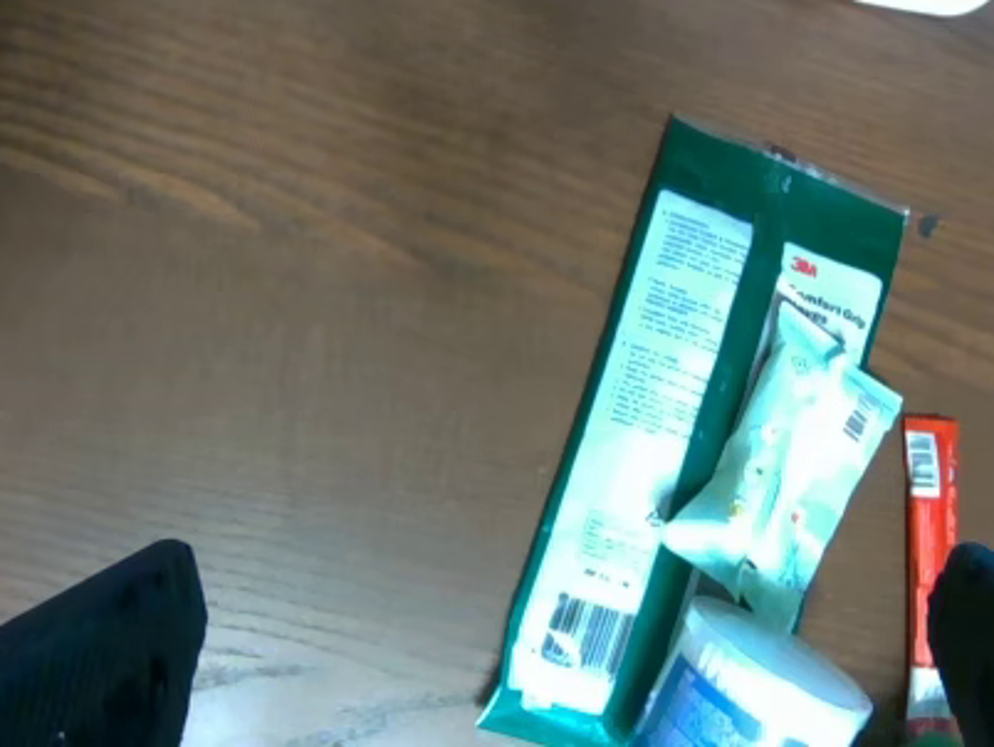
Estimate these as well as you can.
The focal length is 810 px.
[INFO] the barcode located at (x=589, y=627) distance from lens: 35.9 cm
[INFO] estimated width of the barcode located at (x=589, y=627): 3.5 cm
